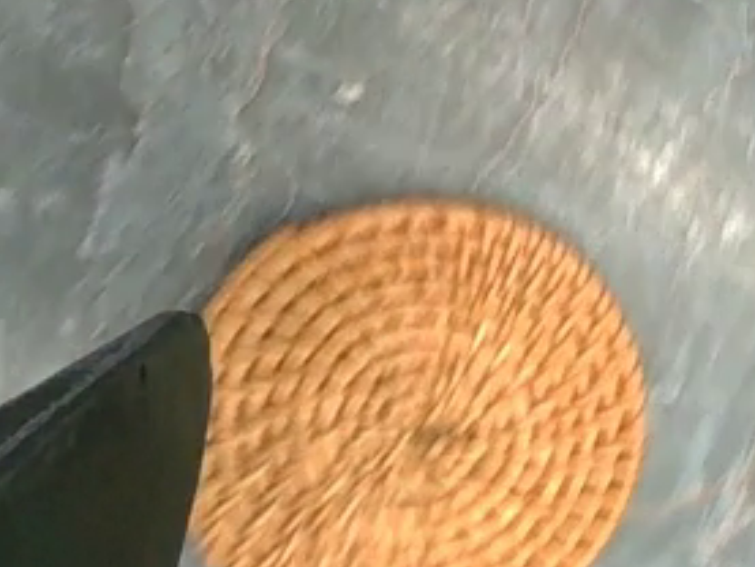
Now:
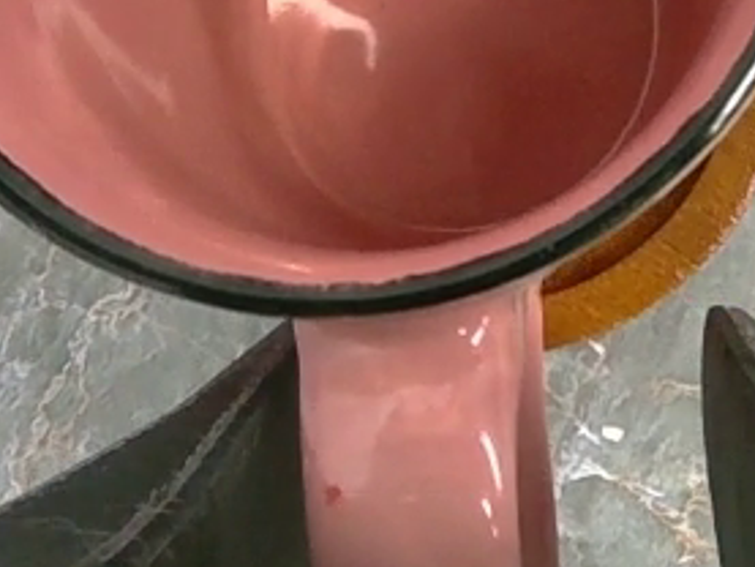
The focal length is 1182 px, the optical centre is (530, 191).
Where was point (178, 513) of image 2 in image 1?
on the gripper
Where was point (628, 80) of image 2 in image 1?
out of view
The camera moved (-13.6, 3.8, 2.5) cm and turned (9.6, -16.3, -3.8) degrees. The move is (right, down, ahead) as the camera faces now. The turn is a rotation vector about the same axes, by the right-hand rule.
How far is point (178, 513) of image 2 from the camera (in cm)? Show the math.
Match in image 1: it moves with the camera, so can't triangulate
Estimated depth ≈ 8.5 cm
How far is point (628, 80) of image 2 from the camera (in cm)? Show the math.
Match in image 1: out of view, so can't triangulate
Estimated depth ≈ 16.1 cm
